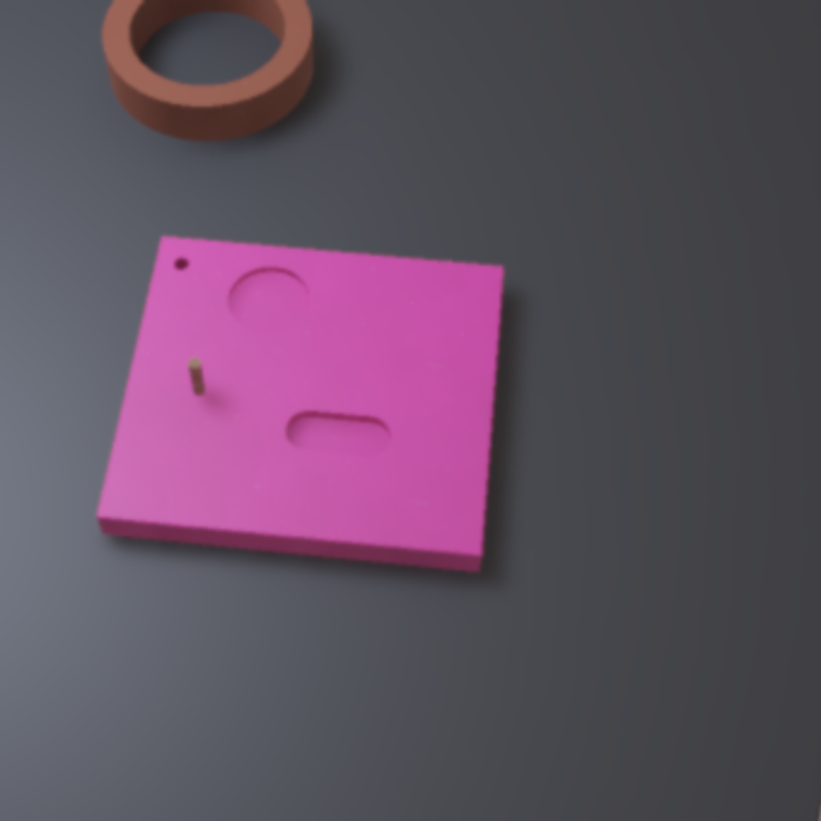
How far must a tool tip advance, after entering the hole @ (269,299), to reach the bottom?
about 0.4 centimeters
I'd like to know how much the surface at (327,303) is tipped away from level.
about 0 deg
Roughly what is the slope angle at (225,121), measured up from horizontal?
about 90 deg
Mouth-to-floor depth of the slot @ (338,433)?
about 0.5 centimeters
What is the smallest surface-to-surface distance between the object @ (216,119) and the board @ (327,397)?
about 7.1 centimeters
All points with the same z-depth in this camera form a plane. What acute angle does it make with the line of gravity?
about 58 deg
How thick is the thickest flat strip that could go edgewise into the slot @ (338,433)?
about 1.9 centimeters
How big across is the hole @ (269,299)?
about 3.6 centimeters
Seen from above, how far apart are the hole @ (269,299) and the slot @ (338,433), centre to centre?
about 7.5 centimeters
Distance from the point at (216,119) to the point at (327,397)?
about 16.5 centimeters
